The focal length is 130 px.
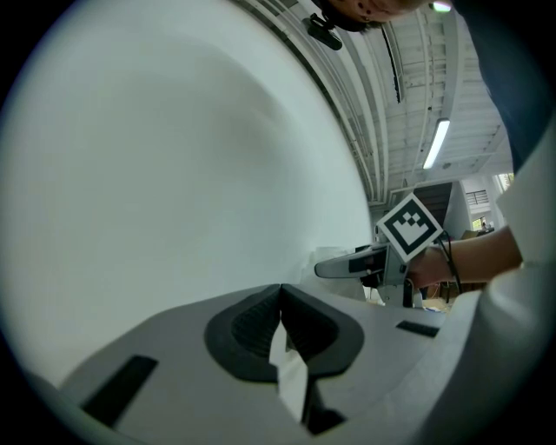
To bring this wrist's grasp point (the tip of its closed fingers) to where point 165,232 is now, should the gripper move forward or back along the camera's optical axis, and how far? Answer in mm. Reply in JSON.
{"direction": "back", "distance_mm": 21}

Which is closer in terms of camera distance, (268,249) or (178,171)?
(178,171)

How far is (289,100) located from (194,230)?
435 mm

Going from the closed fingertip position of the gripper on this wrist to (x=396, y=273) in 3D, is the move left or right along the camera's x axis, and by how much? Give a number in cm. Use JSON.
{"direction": "right", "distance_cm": 14.3}

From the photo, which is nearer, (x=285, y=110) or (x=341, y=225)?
(x=285, y=110)

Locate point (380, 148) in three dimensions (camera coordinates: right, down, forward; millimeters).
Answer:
(1449, -1055, 1449)

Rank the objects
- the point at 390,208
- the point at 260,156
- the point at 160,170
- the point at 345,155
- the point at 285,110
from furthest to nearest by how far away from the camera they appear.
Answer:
1. the point at 390,208
2. the point at 345,155
3. the point at 285,110
4. the point at 260,156
5. the point at 160,170

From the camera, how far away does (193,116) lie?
0.354 ft

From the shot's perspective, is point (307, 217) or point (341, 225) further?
point (341, 225)

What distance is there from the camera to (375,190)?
251.1cm

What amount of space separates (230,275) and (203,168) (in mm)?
117

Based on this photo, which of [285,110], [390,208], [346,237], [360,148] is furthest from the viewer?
[390,208]

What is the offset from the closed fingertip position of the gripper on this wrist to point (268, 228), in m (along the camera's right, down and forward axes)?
(-0.022, -0.045, 0.075)

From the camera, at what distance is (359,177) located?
174.9cm

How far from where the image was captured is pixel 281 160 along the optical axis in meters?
0.230

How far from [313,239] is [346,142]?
1.549 metres

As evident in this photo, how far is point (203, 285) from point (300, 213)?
20.4 cm

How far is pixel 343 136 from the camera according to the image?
121.7 centimetres

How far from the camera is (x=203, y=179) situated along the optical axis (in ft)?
0.390

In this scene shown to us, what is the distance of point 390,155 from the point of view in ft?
5.687

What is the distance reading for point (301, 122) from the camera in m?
0.340

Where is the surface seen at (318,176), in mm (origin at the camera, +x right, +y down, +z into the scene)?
(119, -137, 369)

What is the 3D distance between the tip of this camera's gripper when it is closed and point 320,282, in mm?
123

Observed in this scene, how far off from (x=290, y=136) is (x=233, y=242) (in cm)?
27.0

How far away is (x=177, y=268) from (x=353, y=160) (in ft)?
6.190

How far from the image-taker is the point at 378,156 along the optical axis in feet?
5.275

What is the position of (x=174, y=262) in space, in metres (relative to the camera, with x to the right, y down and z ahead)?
(-0.088, 0.034, 0.091)
